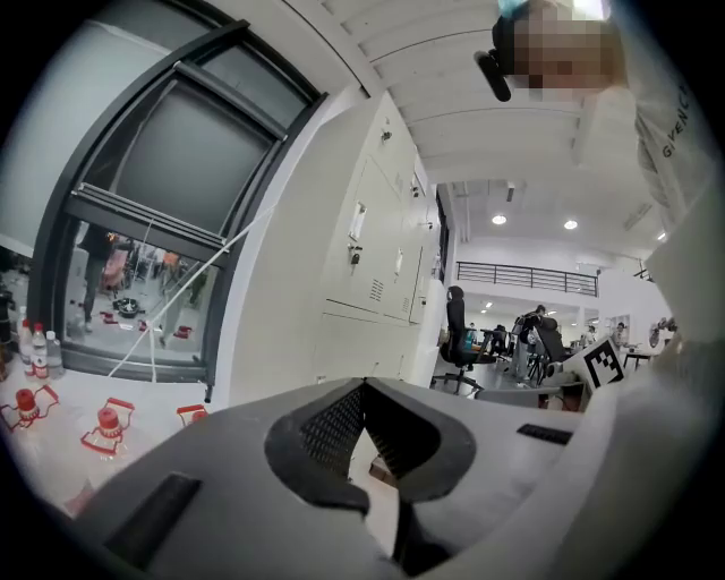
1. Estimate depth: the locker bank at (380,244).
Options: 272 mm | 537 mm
537 mm
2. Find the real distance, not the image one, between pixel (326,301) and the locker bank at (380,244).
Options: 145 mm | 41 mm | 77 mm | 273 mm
273 mm
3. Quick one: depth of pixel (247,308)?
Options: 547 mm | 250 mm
547 mm
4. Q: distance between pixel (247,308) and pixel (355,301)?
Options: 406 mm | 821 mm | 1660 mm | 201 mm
406 mm
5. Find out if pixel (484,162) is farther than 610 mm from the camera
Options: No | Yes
Yes
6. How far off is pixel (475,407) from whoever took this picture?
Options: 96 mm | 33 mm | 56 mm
56 mm
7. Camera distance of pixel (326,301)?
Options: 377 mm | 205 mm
377 mm
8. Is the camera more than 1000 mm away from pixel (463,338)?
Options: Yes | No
Yes
